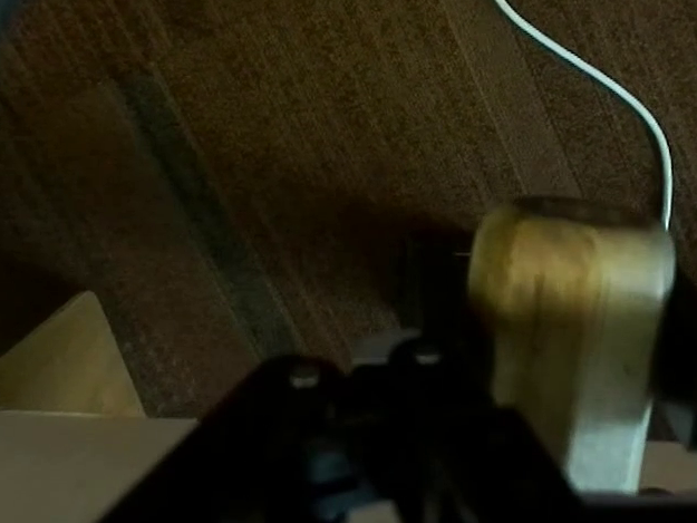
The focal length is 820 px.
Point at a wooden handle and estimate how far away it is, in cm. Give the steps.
Position in the image: (569, 281)
Edges: (490, 337), (652, 365)
Span in pixels = sqrt((652 - 490)**2 + (365 - 337)**2) = 164 px
Physical span ~ 2.8 cm
Distance = focal length * physical span / span in pixels = 820 * 2.8 / 164 = 14.0 cm
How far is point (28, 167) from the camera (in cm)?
93.9
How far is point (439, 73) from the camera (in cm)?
97.2
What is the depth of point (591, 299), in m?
0.135
